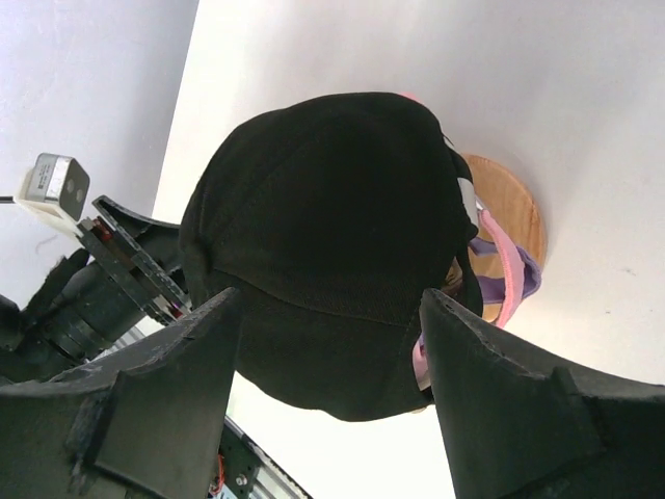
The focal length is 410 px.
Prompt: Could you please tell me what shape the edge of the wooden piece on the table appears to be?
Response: The visible edge of the wooden piece is rounded, like part of a circle.

Prompt: Taking the point at (386, 388) as the closer one, how much farther is the point at (614, 66) (cm)?
Response: about 10.9 cm

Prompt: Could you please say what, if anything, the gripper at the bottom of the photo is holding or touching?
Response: The gripper's fingers are spread apart and don't appear to be clamped on anything, though a black fabric item is right in front of them and may be touching them.

Prompt: Please tell me the depth of the spot @ (333, 187) as seen from the camera. (in cm)
Response: about 17.0 cm

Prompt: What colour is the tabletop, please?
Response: The tabletop is white or off-white.

